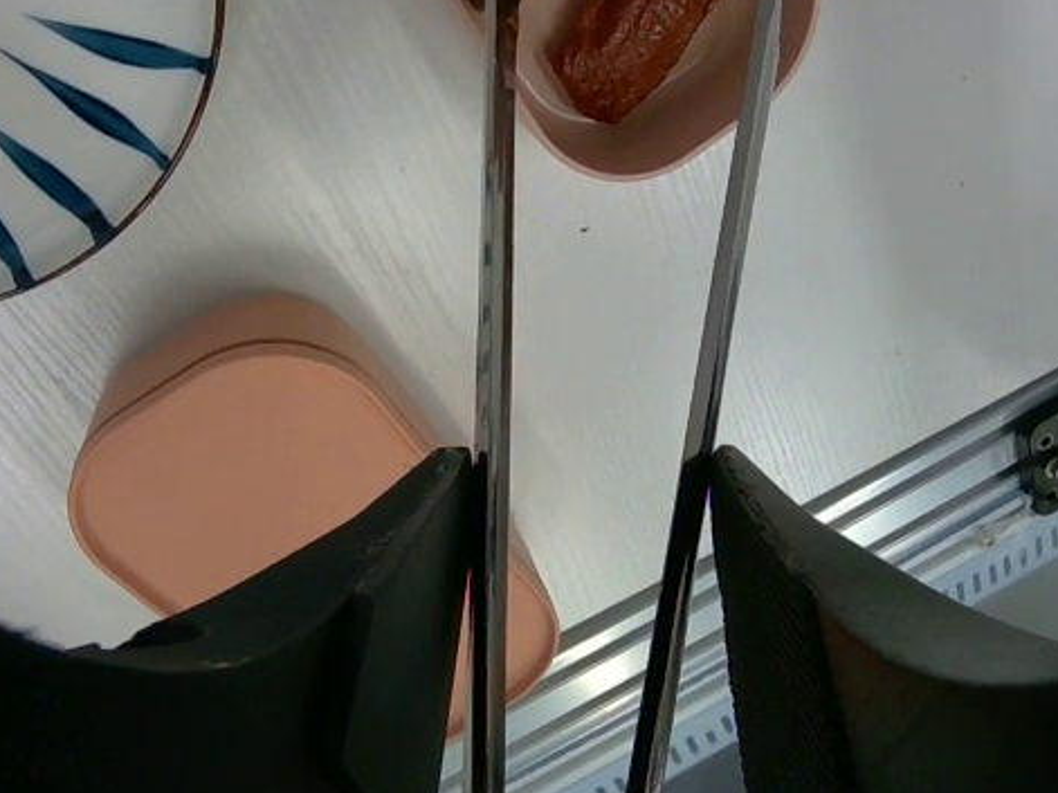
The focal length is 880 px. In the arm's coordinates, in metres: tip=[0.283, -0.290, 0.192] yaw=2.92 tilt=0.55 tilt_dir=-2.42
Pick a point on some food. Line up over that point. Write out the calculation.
Food: at (625, 43)
Spot straight below the gripper: (417, 205)
Error right in the image ≈ 0.067 m
Error up in the image ≈ 0.052 m
Image right, in the arm's axes = (cos(yaw), sin(yaw)) = (cos(2.92), sin(2.92)) = (-0.976, 0.220)
Image up, in the arm's axes = (-sin(yaw), cos(yaw)) = (-0.220, -0.976)
Move = error right * image right + error up * image up = 0.067 * (-0.976, 0.220) + 0.052 * (-0.220, -0.976) = (-0.077, -0.036) m
New position = tip + move = (0.283, -0.290) + (-0.077, -0.036) = (0.206, -0.326) m
Length of the move = sqrt((-0.077)^2 + (-0.036)^2) = 0.085 m
Lined up before the move (within 0.02 m)? 0.085 >= 0.02, so no
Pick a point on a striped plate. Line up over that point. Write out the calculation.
Striped plate: at (37, 3)
Spot straight below the gripper: (417, 205)
Error right in the image ≈ -0.100 m
Error up in the image ≈ 0.069 m
Image right, in the arm's axes = (cos(yaw), sin(yaw)) = (cos(2.92), sin(2.92)) = (-0.976, 0.220)
Image up, in the arm's axes = (-sin(yaw), cos(yaw)) = (-0.220, -0.976)
Move = error right * image right + error up * image up = -0.100 * (-0.976, 0.220) + 0.069 * (-0.220, -0.976) = (0.082, -0.089) m
New position = tip + move = (0.283, -0.290) + (0.082, -0.089) = (0.365, -0.379) m
Length of the move = sqrt(0.082^2 + (-0.089)^2) = 0.121 m
Lined up before the move (within 0.02 m)? 0.121 >= 0.02, so no
